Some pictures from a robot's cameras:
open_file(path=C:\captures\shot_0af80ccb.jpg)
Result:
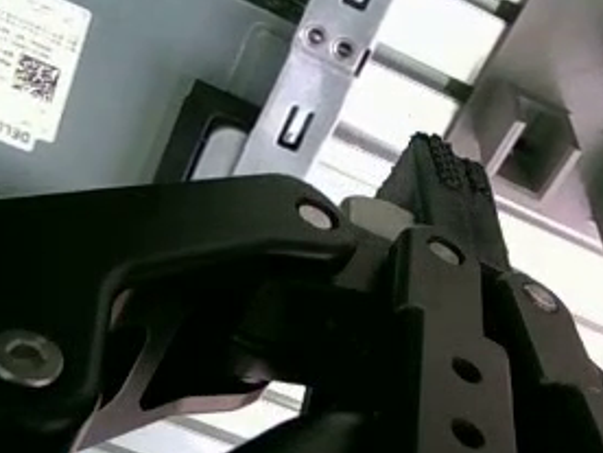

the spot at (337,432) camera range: 8.7 centimetres.
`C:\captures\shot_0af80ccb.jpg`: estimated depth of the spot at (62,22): 21.0 centimetres.
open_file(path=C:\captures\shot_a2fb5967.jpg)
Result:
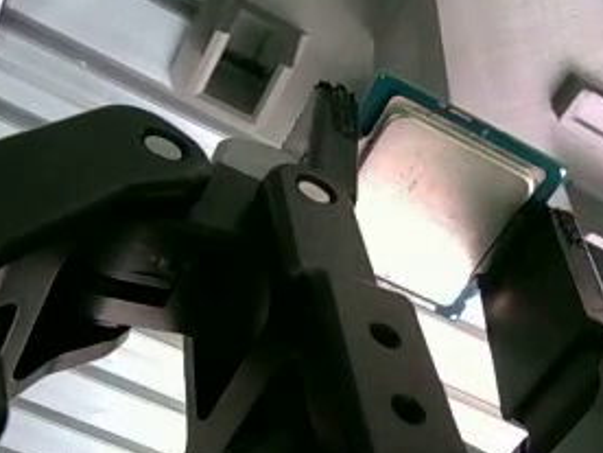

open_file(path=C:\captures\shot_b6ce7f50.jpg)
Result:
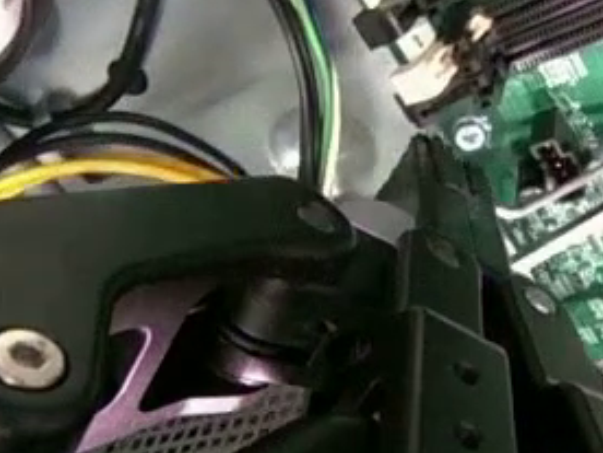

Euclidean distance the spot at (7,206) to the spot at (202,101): 12.0 centimetres.
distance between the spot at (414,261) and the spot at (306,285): 1.5 centimetres.
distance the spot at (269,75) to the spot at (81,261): 11.5 centimetres.
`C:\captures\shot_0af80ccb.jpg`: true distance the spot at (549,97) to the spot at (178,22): 20.8 centimetres.
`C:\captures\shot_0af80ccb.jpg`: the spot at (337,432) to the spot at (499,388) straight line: 1.9 centimetres.
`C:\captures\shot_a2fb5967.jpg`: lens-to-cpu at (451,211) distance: 14.9 centimetres.
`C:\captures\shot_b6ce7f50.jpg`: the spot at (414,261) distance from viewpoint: 11.5 centimetres.
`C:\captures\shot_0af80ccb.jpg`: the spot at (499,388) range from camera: 9.3 centimetres.
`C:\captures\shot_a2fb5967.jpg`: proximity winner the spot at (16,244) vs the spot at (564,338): The spot at (16,244).
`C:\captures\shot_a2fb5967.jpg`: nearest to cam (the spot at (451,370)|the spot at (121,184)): The spot at (121,184).
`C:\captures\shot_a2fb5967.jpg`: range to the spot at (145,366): 44.7 centimetres.
